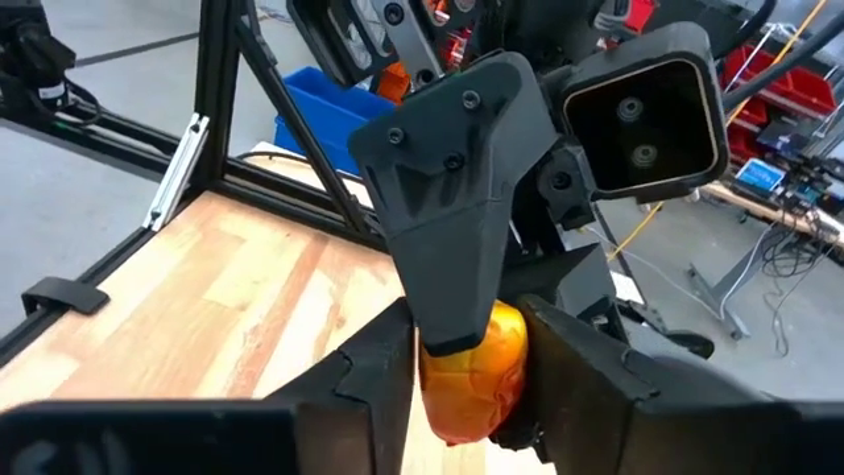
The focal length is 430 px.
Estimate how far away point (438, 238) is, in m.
0.103
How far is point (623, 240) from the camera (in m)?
3.287
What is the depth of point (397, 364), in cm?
7.7
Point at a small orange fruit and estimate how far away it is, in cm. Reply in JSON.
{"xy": [470, 380], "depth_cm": 8.9}
